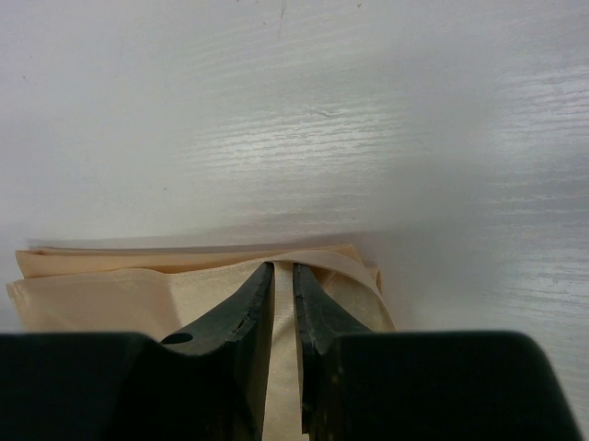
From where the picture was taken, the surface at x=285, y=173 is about 167 mm away.
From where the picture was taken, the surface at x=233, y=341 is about 71 mm away.
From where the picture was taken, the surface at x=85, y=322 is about 237 mm away.
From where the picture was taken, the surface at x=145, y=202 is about 202 mm away.
